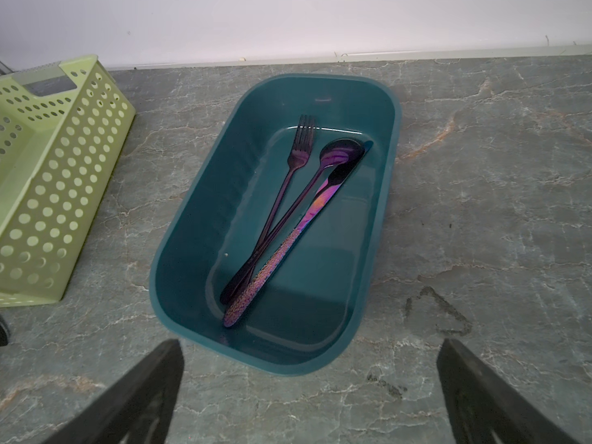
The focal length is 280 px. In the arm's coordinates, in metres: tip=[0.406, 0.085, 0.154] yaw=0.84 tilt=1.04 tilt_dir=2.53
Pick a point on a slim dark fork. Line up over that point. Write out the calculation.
Slim dark fork: pixel (306, 128)
Going straight down, the gripper lands at: (344, 369)
Offset right in the image ≈ -0.024 m
Offset up in the image ≈ 0.228 m
Image right, in the arm's axes = (cos(yaw), sin(yaw)) = (cos(0.84), sin(0.84)) = (0.667, 0.745)
Image up, in the arm's axes = (-sin(yaw), cos(yaw)) = (-0.745, 0.667)
Move = offset right · image right + offset up · image up = -0.024 · (0.667, 0.745) + 0.228 · (-0.745, 0.667) = (-0.186, 0.134) m
New position = tip + move = (0.406, 0.085) + (-0.186, 0.134) = (0.220, 0.219) m
Distance to move = √((-0.186)² + 0.134²) = 0.229 m
Already lined up (within 0.02 m)? 0.229 ≥ 0.02, so no
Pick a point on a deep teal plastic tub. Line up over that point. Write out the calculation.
Deep teal plastic tub: pixel (295, 330)
Going straight down, the gripper lands at: (344, 369)
Offset right in the image ≈ -0.037 m
Offset up in the image ≈ 0.027 m
Image right, in the arm's axes = (cos(yaw), sin(yaw)) = (cos(0.84), sin(0.84)) = (0.667, 0.745)
Image up, in the arm's axes = (-sin(yaw), cos(yaw)) = (-0.745, 0.667)
Move = offset right · image right + offset up · image up = -0.037 · (0.667, 0.745) + 0.027 · (-0.745, 0.667) = (-0.045, -0.010) m
New position = tip + move = (0.406, 0.085) + (-0.045, -0.010) = (0.361, 0.075) m
Distance to move = √((-0.045)² + (-0.010)²) = 0.046 m
Already lined up (within 0.02 m)? 0.046 ≥ 0.02, so no
